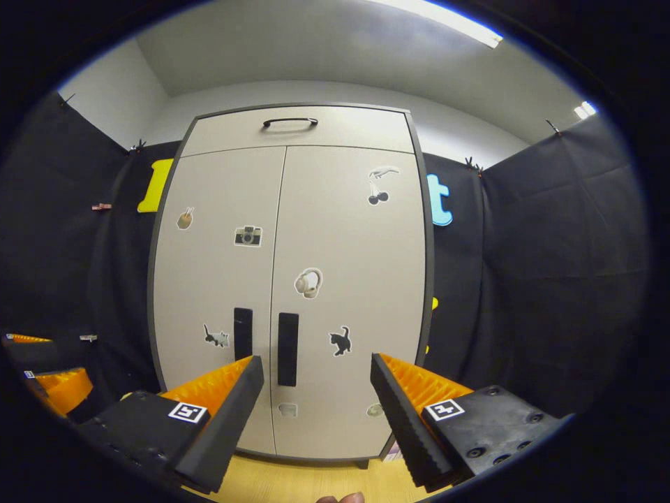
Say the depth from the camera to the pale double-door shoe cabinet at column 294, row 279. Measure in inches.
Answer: 13.8 inches
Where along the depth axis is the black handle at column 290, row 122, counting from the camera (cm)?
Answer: 39.9 centimeters
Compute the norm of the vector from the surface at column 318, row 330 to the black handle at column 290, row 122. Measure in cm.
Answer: 46.8 centimeters
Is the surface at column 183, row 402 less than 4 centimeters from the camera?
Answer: no
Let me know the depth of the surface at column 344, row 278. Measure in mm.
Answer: 352 millimeters
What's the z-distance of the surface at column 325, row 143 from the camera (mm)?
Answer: 390 millimeters
